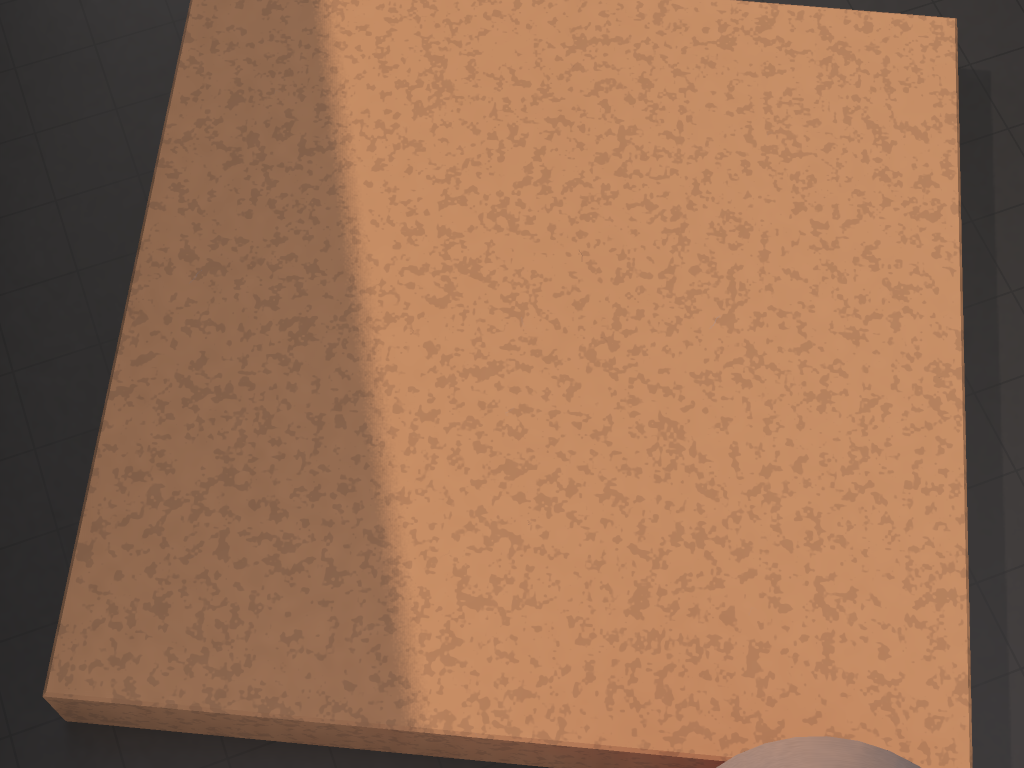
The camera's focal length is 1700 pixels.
### What is the depth value of the surface at [557, 177]?
41.3 cm

### Estimate the camera's range to the surface at [299, 183].
41.1 cm

### Find the depth of the surface at [647, 118].
42.0 cm

### Range to the surface at [621, 568]?
37.1 cm

### Estimate depth: the surface at [786, 502].
37.8 cm

### Roughly how far is the surface at [298, 519] from the surface at [647, 118] in the actual scene?
13.3 cm

